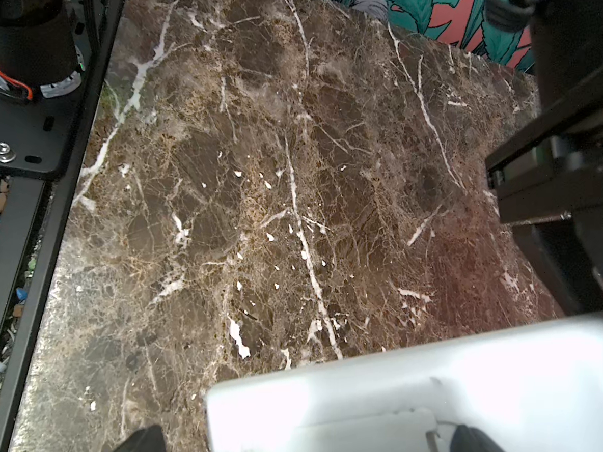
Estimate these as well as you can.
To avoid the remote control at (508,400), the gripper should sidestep left.
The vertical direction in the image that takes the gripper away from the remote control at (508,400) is down.
